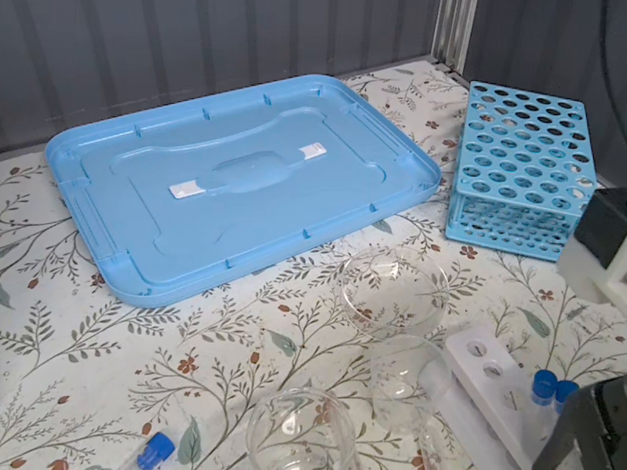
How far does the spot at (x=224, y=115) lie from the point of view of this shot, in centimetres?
62.6 centimetres.
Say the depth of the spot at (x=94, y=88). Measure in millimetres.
619 millimetres.
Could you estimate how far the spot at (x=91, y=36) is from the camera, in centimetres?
59.0 centimetres.
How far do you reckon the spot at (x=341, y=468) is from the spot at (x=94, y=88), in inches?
18.7 inches.
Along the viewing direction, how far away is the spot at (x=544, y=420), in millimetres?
293 millimetres.
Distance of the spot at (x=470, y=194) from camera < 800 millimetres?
Yes.
